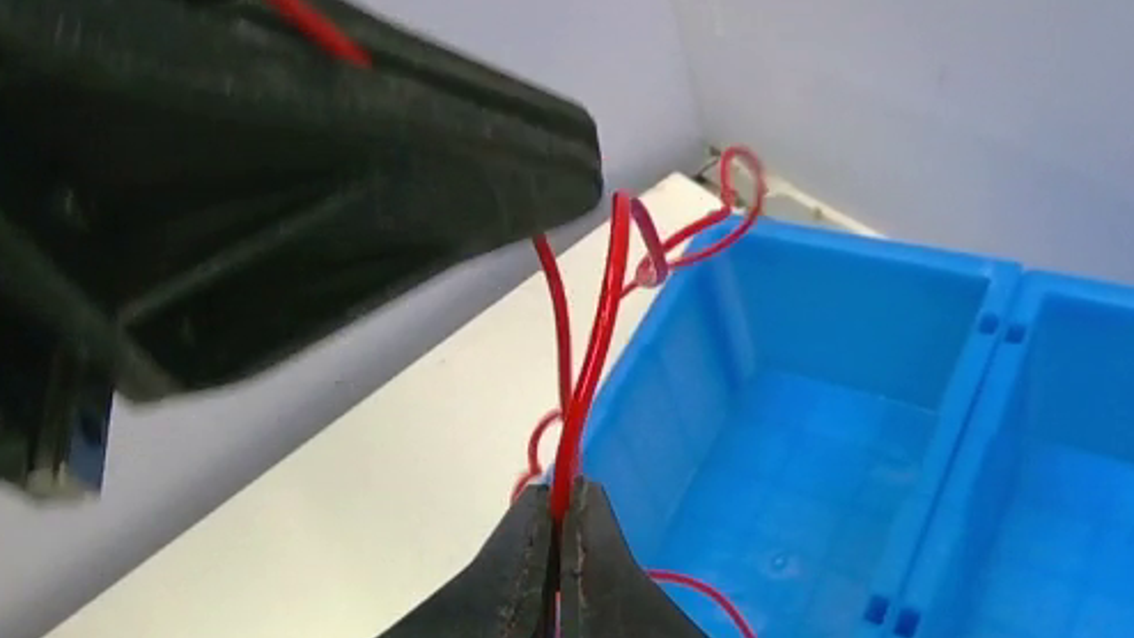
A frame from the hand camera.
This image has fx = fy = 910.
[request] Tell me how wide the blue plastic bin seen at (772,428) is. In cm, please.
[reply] 14.6 cm
